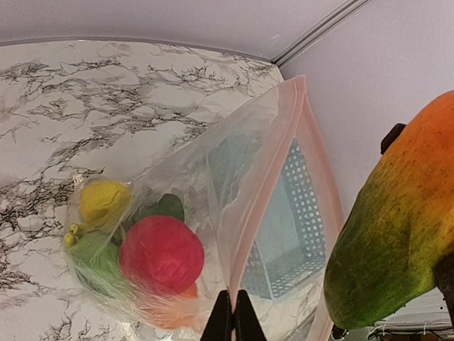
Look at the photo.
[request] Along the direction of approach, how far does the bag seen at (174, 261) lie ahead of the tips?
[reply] Around 8.2 cm.
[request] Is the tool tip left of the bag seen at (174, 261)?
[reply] Nope.
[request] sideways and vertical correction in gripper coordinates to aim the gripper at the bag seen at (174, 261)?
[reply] 5.0 cm left, 6.0 cm down.
